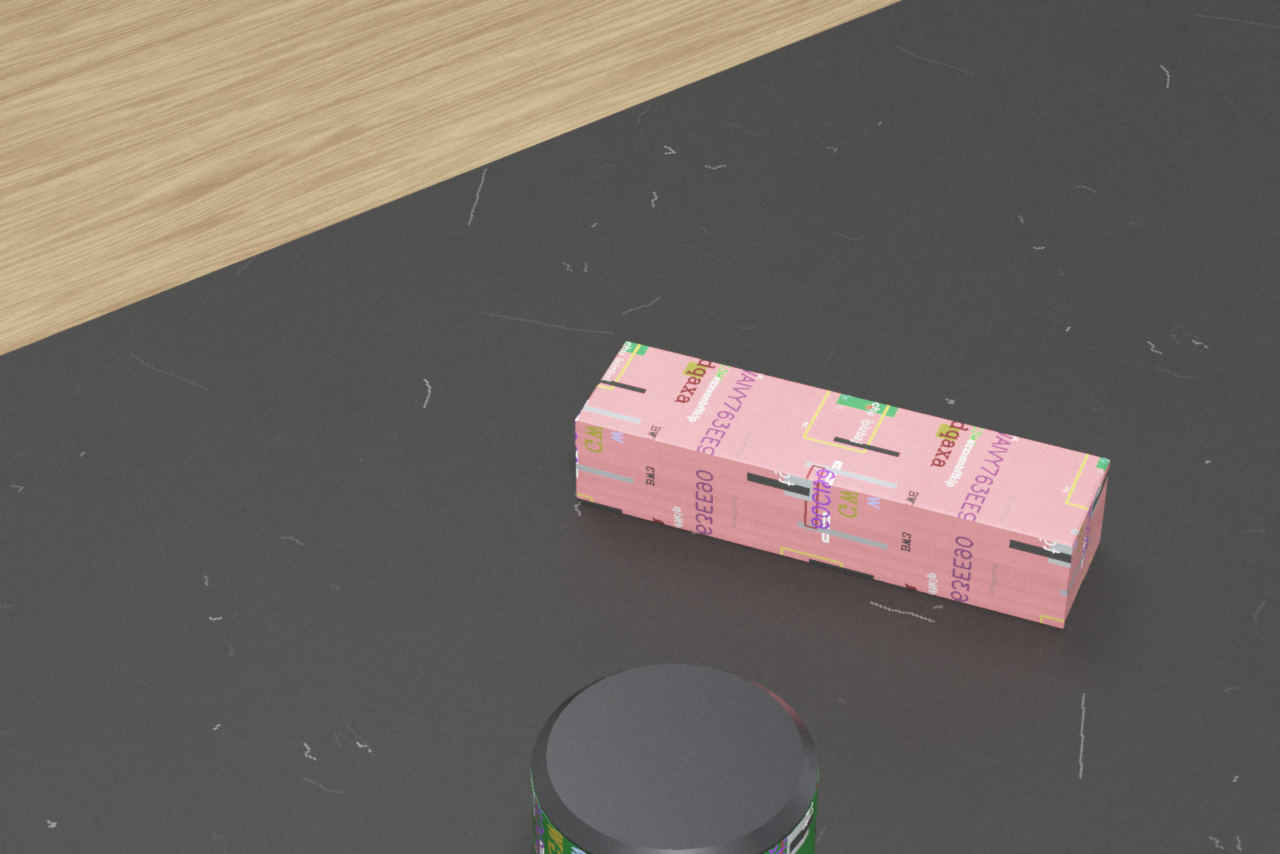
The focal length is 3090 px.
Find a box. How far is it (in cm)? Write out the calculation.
Pixel: (842, 482)
Endpoints: (581, 411), (1096, 546)
Size in pixels = √((1096 − 581)² + (546 − 411)²) = 532 px
Actual size ≈ 17.2 cm
Depth = focal length × actual size / size in pixels = 3090 × 17.2 / 532 = 99.9 cm
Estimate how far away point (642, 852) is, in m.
0.768
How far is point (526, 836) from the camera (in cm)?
91.8
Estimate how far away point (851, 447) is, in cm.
99.8
